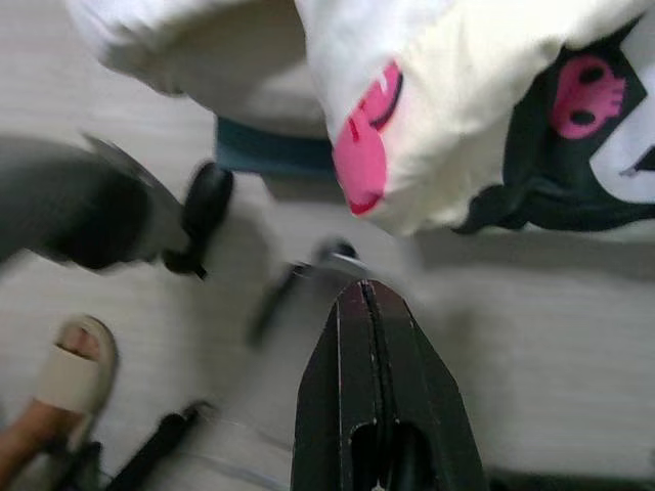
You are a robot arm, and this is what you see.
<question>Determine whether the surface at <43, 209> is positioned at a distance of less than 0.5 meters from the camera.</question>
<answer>yes</answer>
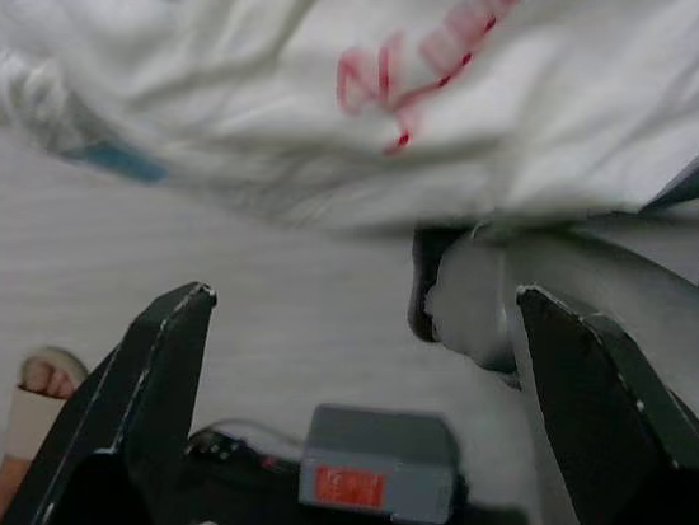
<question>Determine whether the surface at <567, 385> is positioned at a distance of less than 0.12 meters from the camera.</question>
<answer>yes</answer>
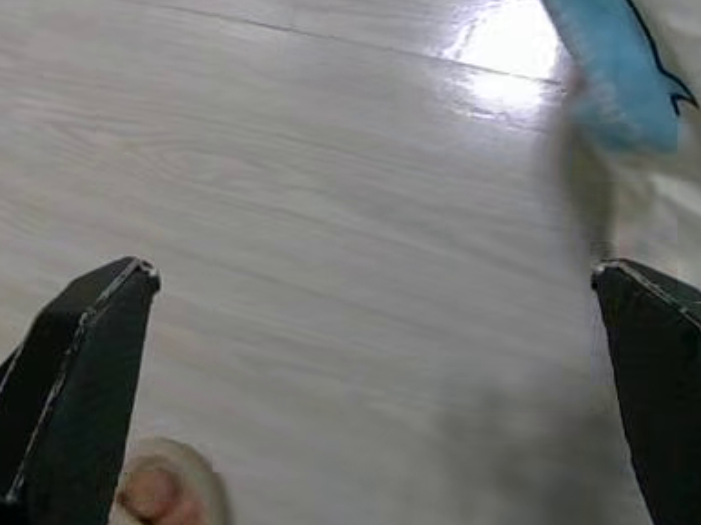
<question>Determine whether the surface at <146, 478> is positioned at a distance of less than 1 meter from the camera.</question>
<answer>yes</answer>
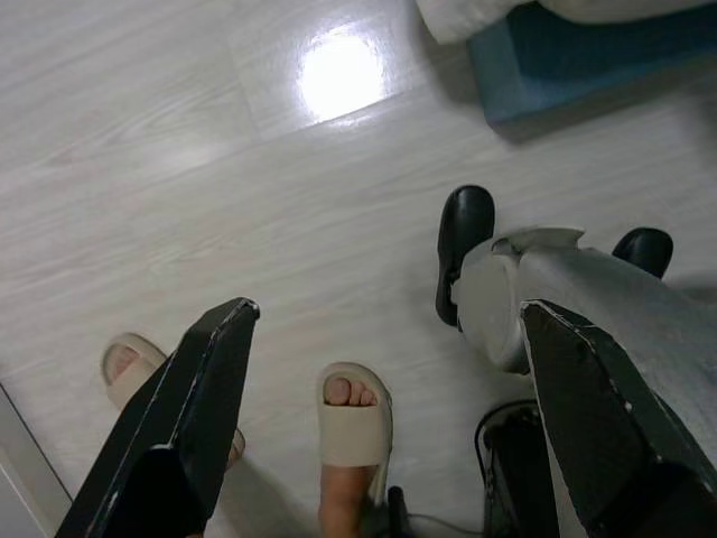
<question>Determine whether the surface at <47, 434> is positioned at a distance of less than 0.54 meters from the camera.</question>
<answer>no</answer>
